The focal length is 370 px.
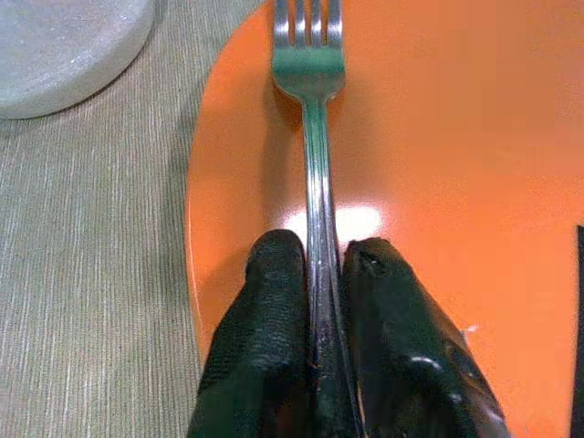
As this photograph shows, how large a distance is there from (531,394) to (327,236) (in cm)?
6.6

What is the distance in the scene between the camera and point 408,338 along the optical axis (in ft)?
0.20

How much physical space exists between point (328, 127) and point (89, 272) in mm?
91

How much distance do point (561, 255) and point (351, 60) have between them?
91 mm

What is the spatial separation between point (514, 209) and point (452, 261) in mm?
27

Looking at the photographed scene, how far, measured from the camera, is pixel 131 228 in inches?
4.96

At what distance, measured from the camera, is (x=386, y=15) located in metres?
0.14

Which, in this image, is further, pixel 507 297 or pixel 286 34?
pixel 286 34

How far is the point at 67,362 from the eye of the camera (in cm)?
11.1

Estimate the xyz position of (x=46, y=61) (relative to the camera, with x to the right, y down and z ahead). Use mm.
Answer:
(-91, -57, 135)

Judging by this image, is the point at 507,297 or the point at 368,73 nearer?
the point at 507,297

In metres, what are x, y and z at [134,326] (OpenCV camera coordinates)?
(-0.049, 0.033, 0.114)

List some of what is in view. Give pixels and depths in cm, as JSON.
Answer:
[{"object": "fork", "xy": [310, 119], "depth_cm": 11.5}]

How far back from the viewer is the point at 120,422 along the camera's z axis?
0.341ft

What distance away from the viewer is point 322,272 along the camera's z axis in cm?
9.7

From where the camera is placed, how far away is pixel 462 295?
0.10 m

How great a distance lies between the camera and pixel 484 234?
0.366 feet
